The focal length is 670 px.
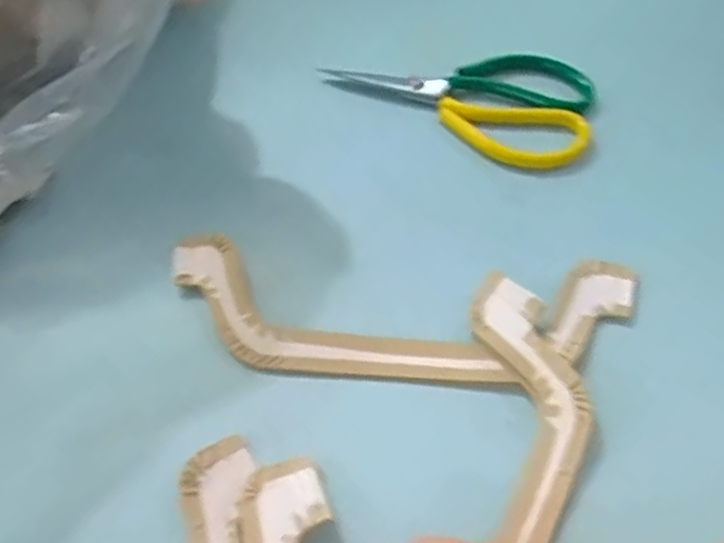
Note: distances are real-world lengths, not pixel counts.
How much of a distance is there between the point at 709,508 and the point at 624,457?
0.289ft

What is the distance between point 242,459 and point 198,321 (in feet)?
0.29

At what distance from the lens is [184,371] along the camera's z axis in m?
0.37

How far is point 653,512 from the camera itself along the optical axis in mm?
682

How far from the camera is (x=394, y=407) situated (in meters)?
0.36

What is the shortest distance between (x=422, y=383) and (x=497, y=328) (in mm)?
52

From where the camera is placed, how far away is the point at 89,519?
33.3 centimetres

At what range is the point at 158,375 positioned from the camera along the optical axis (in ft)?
1.22

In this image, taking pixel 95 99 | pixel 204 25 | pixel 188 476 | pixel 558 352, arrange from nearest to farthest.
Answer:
1. pixel 188 476
2. pixel 558 352
3. pixel 95 99
4. pixel 204 25

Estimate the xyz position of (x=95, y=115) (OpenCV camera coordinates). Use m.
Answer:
(-0.161, -0.094, 0.405)

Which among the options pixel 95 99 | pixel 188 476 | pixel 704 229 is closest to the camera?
pixel 188 476

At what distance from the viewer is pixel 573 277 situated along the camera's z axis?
397 millimetres

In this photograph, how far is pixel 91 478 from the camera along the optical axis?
34.5 centimetres

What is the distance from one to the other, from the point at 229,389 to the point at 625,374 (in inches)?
18.15

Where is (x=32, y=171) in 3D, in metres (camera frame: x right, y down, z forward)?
(-0.193, -0.058, 0.392)

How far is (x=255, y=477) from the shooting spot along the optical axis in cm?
31.8

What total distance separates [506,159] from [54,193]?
29.7cm

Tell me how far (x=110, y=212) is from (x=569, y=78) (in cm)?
33.8

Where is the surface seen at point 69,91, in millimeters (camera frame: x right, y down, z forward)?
(-174, -107, 397)

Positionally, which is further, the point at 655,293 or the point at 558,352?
the point at 655,293

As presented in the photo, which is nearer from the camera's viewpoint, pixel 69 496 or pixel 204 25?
pixel 69 496

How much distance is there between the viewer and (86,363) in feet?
1.23
